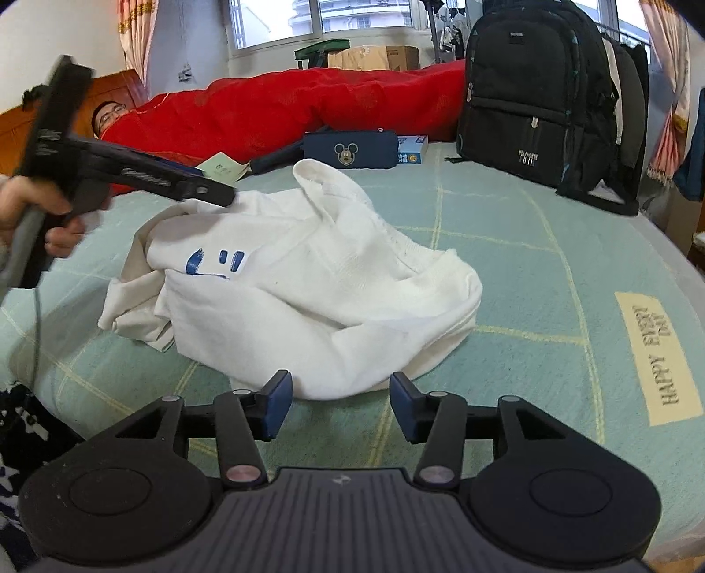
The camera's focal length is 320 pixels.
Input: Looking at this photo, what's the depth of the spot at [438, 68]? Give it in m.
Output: It's about 0.714 m away.
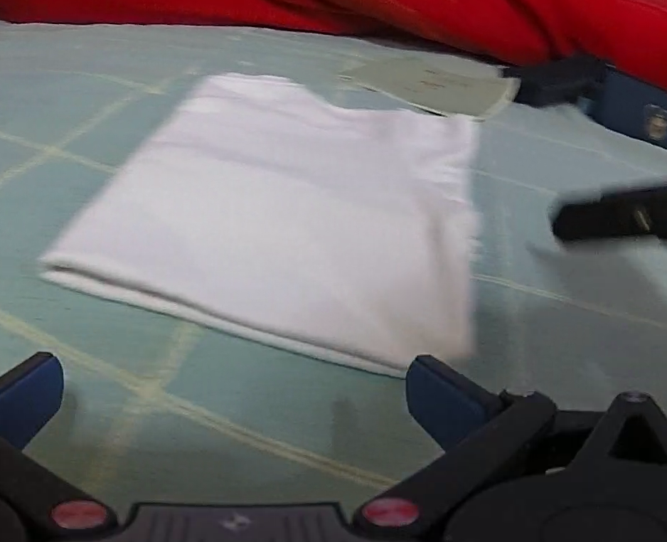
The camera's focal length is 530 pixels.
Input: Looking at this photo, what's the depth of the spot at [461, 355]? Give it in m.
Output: It's about 0.231 m away.
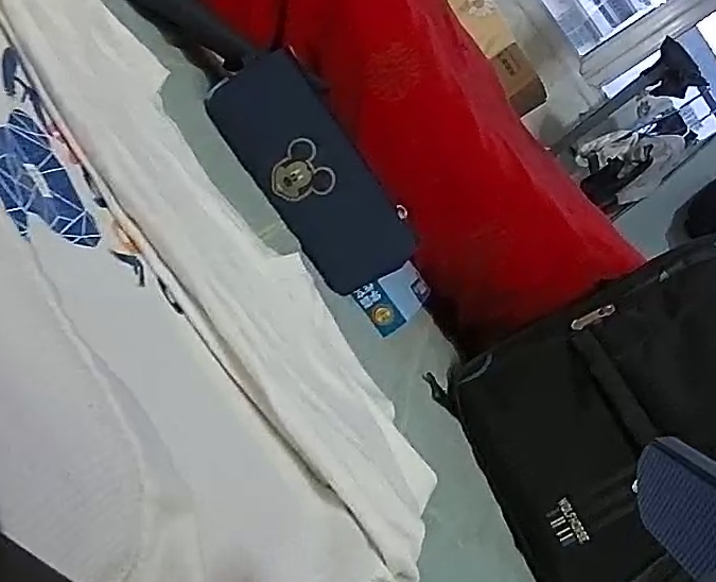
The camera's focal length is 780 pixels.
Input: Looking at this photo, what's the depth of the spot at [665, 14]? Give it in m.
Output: It's about 2.454 m away.
